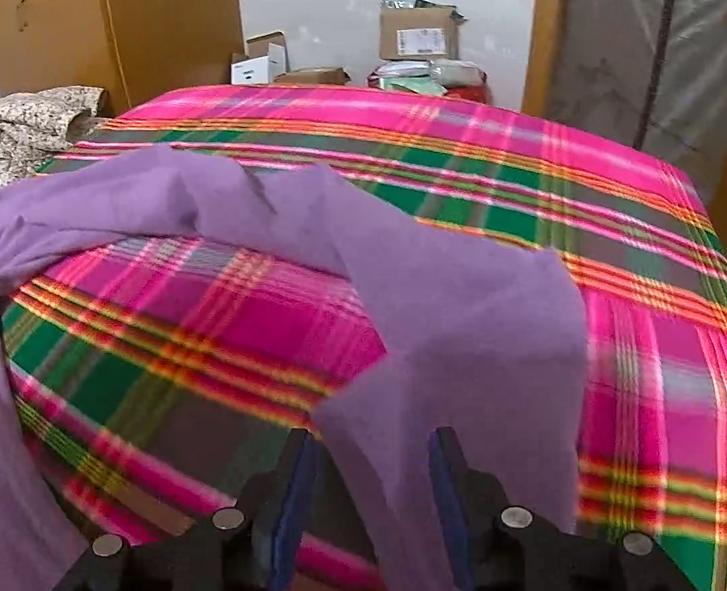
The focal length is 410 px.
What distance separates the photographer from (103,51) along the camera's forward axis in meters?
0.76

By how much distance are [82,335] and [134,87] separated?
100.5cm

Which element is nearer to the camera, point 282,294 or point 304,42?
point 282,294

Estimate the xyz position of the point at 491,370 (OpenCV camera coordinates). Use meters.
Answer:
(0.053, 0.031, 0.163)

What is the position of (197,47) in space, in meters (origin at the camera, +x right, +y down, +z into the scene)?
(-0.515, -0.783, 1.039)

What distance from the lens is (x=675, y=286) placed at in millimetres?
214

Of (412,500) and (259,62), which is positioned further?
(259,62)

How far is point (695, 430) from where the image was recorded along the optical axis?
14.1 cm

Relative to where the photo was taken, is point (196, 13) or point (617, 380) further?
point (196, 13)

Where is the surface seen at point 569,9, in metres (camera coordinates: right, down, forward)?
(0.664, -0.967, 0.991)

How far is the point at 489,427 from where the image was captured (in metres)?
0.15

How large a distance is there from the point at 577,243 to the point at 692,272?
0.319ft

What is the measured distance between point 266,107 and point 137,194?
0.25 meters

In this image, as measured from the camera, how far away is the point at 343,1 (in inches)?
41.01

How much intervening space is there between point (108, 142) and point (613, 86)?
147.6 centimetres

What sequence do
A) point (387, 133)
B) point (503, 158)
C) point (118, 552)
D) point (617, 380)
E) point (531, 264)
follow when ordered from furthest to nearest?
point (387, 133) → point (503, 158) → point (531, 264) → point (617, 380) → point (118, 552)

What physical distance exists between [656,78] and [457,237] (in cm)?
145.9

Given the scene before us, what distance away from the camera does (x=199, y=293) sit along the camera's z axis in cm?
21.9

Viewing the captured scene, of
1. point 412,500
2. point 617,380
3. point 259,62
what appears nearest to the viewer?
point 412,500

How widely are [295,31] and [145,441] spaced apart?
138.7cm

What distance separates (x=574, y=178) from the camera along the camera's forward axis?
1.029 ft

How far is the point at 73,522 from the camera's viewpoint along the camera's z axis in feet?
0.40

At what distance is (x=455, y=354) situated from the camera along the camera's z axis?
0.558ft
